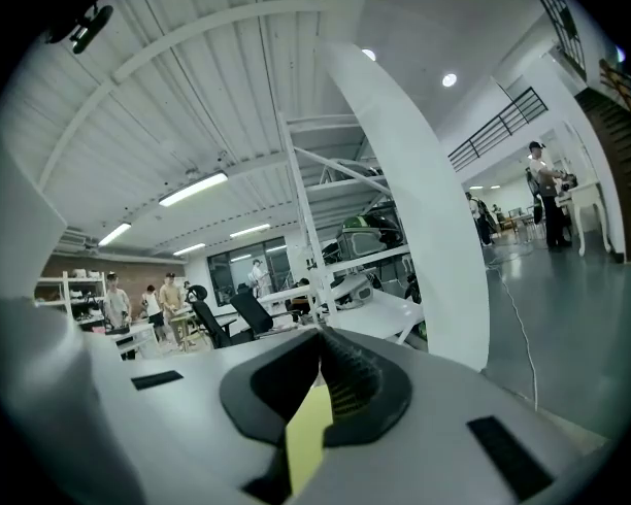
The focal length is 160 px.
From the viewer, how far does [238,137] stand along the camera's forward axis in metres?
1.666

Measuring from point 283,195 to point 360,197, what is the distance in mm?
2981

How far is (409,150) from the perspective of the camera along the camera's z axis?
21.16 inches

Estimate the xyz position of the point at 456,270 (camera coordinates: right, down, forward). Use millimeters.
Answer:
(564, 73, 491)

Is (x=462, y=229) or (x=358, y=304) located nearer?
(x=462, y=229)

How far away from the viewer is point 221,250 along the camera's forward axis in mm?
4606

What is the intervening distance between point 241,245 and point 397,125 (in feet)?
16.257

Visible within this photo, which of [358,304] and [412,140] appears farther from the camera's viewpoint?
[358,304]

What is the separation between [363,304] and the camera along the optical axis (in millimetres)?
1230

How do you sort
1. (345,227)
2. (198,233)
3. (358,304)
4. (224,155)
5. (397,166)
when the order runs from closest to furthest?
(397,166)
(345,227)
(358,304)
(224,155)
(198,233)

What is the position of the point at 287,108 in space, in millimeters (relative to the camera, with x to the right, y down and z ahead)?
(-353, -1708, 1451)

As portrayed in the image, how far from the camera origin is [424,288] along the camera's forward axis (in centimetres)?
62.1

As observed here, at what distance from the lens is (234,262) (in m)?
4.594

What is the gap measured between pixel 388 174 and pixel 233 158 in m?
2.306

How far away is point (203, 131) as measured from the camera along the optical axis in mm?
1358

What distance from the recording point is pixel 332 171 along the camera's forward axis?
874 mm

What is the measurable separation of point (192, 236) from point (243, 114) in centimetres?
397.3

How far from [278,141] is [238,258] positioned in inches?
145.70

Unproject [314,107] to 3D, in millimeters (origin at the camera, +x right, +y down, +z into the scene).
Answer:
(-23, -1785, 1509)

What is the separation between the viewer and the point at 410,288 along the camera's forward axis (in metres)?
1.192

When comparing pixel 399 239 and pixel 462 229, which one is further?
pixel 399 239

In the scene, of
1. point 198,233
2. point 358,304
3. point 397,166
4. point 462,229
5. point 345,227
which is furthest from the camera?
point 198,233

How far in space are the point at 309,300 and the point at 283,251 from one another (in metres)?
2.780
